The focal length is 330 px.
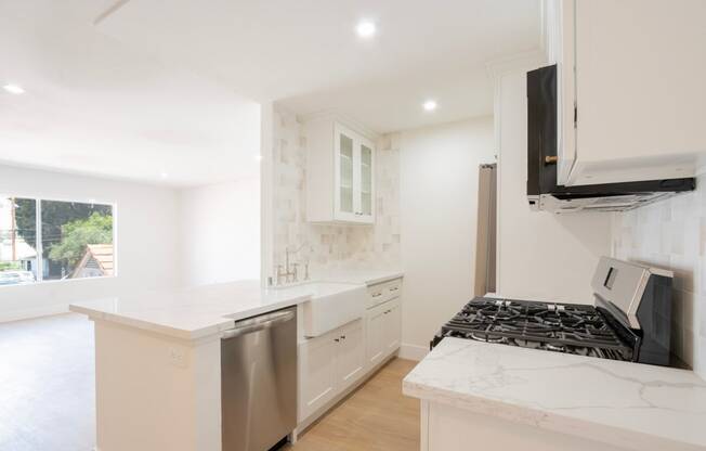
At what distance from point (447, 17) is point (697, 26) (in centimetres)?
128

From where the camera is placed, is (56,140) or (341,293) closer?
(341,293)

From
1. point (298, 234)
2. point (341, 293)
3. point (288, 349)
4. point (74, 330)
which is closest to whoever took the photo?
point (288, 349)

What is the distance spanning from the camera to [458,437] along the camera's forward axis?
2.86 ft

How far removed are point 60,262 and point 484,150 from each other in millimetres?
7120

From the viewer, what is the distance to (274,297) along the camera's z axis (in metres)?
2.13

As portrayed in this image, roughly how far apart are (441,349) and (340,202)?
7.15ft

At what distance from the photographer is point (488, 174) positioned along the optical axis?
2.72 m

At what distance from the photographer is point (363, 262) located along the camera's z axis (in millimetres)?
3791

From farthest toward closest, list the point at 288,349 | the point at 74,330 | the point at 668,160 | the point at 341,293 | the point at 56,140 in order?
the point at 74,330 → the point at 56,140 → the point at 341,293 → the point at 288,349 → the point at 668,160

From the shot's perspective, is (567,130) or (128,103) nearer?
(567,130)

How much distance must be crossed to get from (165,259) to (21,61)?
5.93m

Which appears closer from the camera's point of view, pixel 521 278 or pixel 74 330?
pixel 521 278

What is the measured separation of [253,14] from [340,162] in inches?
63.3

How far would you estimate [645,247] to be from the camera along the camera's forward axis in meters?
1.31

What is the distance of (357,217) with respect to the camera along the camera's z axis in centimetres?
340

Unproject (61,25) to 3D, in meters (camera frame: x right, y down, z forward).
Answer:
(-1.58, -1.08, 1.81)

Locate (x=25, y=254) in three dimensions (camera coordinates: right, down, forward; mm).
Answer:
(-5400, 473, 5508)

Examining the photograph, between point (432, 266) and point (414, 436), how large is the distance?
5.33ft

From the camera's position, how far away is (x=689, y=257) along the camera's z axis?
950 mm

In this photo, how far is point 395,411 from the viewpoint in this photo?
2490 millimetres

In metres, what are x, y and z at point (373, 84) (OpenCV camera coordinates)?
(0.15, -1.06, 2.50)

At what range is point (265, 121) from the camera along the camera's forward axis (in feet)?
9.23
